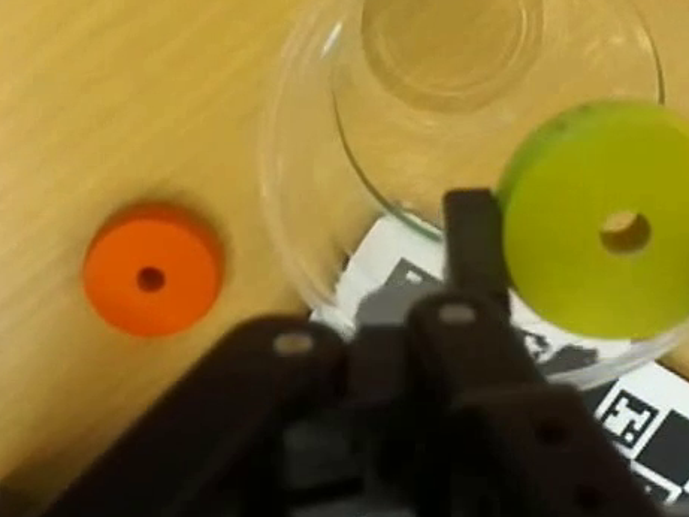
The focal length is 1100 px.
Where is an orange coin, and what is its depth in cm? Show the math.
Position in the image: (153, 260)
Edge pixels: (93, 240), (214, 301)
Apparent span = sqrt((214 - 93)^2 + (301 - 240)^2) = 136 px
Real span ≈ 3.7 cm
Depth = focal length * real span / apparent span = 1100 * 3.7 / 136 = 29.9 cm
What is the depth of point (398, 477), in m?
0.120
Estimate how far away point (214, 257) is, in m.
0.299
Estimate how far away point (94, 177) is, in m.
0.300
